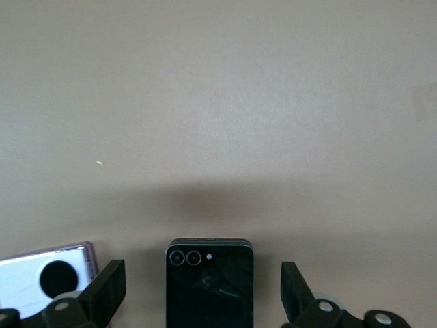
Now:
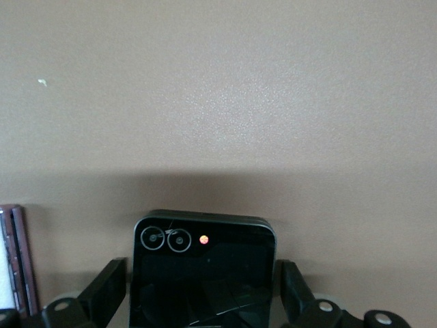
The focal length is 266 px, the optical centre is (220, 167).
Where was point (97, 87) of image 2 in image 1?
[134, 163]
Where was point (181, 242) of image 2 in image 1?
[195, 259]
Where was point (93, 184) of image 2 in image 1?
[135, 225]
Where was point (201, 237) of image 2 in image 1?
[207, 255]
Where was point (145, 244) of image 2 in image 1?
[172, 262]
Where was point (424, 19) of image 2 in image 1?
[337, 106]
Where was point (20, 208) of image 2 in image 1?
[90, 245]
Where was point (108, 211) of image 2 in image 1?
[146, 242]
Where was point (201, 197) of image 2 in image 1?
[205, 228]
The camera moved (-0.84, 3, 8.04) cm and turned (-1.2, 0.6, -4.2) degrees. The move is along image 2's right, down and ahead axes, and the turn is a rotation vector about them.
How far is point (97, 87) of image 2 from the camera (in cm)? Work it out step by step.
Match in image 1: (134, 163)
Lens distortion: small
Corrected for the turn = (134, 163) rotated by (1.2, -0.6, 4.2) degrees = (132, 151)
Shift in y = 151 - 87 = 64 px
Pixels from centre = 151 - 167 = -16 px
Depth = (focal length × move down - pixels from centre × move ahead) / shift = (266 × 3 - (-16) × 8.04) / 64 = (798 - (-128.64)) / 64 = 926.64 / 64 = 14.5 cm
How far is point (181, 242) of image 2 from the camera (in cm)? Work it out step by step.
Match in image 1: (195, 259)
Lens distortion: small
Corrected for the turn = (195, 259) rotated by (1.2, -0.6, 4.2) degrees = (186, 251)
Shift in y = 251 - 242 = 9 px, too small to triangulate
Depth by eye ≈ 13.1 cm
